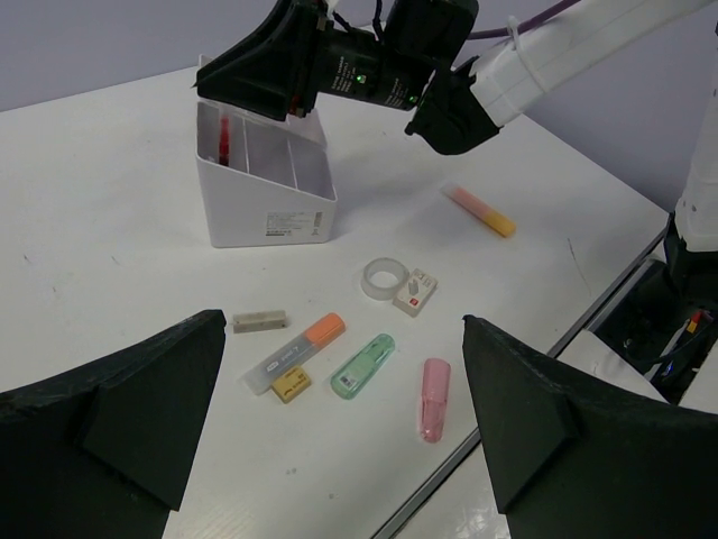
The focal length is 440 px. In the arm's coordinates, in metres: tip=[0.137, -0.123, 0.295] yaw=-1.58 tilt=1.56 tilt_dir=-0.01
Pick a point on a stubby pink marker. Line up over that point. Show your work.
Stubby pink marker: at (433, 399)
Spot straight below the gripper: (290, 503)
Error right in the image ≈ 0.131 m
Error up in the image ≈ 0.098 m
Image right, in the arm's axes = (cos(yaw), sin(yaw)) = (cos(-1.58), sin(-1.58)) = (-0.009, -1.000)
Image up, in the arm's axes = (-sin(yaw), cos(yaw)) = (1.000, -0.009)
Move = error right × image right + error up × image up = 0.131 × (-0.009, -1.000) + 0.098 × (1.000, -0.009) = (0.097, -0.132) m
Target = tip + move = (0.137, -0.123) + (0.097, -0.132) = (0.234, -0.255) m
Length of the move = √(0.097² + (-0.132)²) = 0.164 m
Lined up to begin with (within 0.02 m)? 0.164 ≥ 0.02, so no
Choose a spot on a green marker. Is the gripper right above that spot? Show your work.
Green marker: at (365, 366)
Spot straight below the gripper: (290, 503)
Error right in the image ≈ 0.061 m
Error up in the image ≈ 0.127 m
Image right, in the arm's axes = (cos(yaw), sin(yaw)) = (cos(-1.58), sin(-1.58)) = (-0.009, -1.000)
Image up, in the arm's axes = (-sin(yaw), cos(yaw)) = (1.000, -0.009)
Move = error right × image right + error up × image up = 0.061 × (-0.009, -1.000) + 0.127 × (1.000, -0.009) = (0.126, -0.062) m
Target = tip + move = (0.137, -0.123) + (0.126, -0.062) = (0.263, -0.185) m
Length of the move = √(0.126² + (-0.062)²) = 0.140 m
Lined up (within 0.02 m)? 0.140 ≥ 0.02, so no
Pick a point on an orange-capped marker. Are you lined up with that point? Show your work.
Orange-capped marker: at (301, 349)
Spot straight below the gripper: (290, 503)
Error right in the image ≈ -0.005 m (measured parallel to the ground, though from here the point appears right of the landing spot)
Error up in the image ≈ 0.137 m
Image right, in the arm's axes = (cos(yaw), sin(yaw)) = (cos(-1.58), sin(-1.58)) = (-0.009, -1.000)
Image up, in the arm's axes = (-sin(yaw), cos(yaw)) = (1.000, -0.009)
Move = error right × image right + error up × image up = -0.005 × (-0.009, -1.000) + 0.137 × (1.000, -0.009) = (0.137, 0.004) m
Target = tip + move = (0.137, -0.123) + (0.137, 0.004) = (0.274, -0.119) m
Length of the move = √(0.137² + 0.004²) = 0.137 m
Lined up (within 0.02 m)? 0.137 ≥ 0.02, so no
